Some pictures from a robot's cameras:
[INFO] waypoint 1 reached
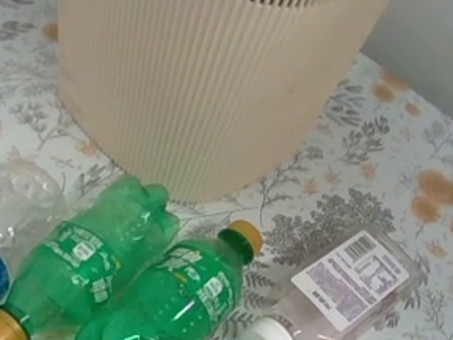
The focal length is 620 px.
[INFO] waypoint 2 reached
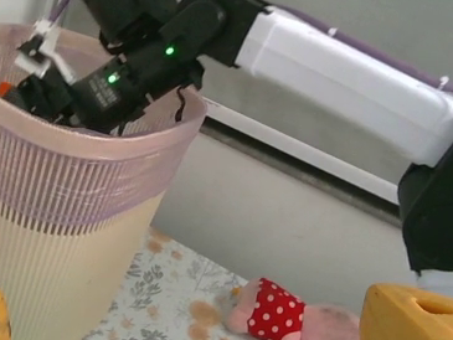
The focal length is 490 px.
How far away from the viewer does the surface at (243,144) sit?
87.5 centimetres
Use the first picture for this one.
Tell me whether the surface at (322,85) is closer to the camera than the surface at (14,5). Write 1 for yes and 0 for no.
1
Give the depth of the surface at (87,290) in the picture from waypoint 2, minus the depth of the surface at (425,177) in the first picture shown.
-14.6 centimetres
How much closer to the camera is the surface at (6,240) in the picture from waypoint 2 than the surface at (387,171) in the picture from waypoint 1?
22.1 centimetres
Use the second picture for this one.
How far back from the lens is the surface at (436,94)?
39.0 centimetres
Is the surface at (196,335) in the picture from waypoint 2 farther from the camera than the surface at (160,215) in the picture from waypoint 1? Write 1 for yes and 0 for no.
1
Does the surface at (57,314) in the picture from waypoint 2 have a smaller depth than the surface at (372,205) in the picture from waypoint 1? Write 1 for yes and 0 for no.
1
